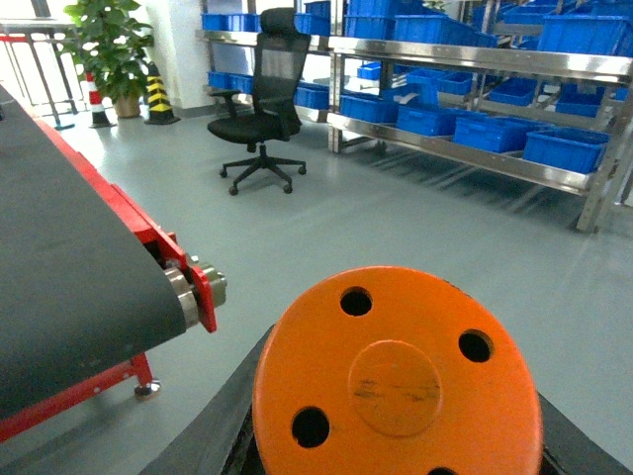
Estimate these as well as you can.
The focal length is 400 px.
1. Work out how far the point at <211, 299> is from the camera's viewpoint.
20.3 inches
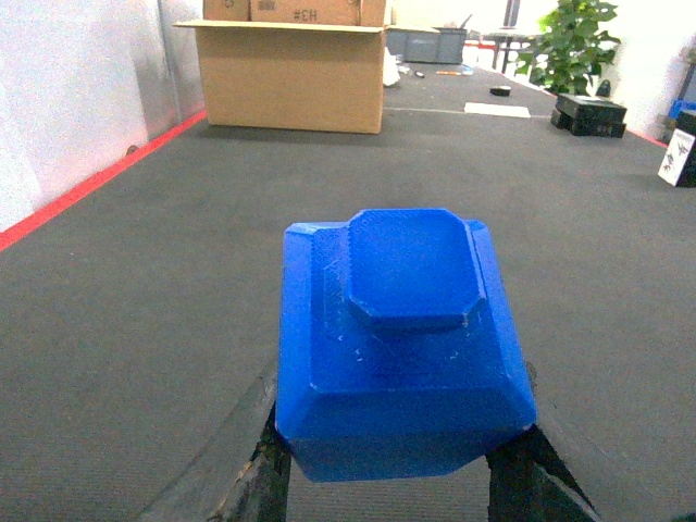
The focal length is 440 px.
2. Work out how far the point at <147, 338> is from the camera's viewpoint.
17.1 inches
